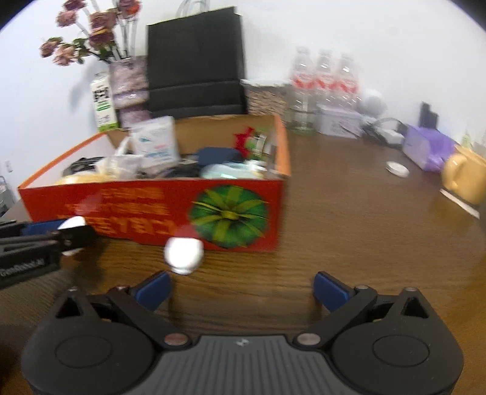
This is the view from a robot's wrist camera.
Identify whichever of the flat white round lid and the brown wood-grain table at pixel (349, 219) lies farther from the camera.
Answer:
flat white round lid
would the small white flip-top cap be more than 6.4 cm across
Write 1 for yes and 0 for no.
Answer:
0
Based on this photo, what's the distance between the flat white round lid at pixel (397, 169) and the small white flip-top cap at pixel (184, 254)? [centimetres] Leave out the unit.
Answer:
36.3
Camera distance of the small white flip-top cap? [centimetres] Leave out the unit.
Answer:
17.6
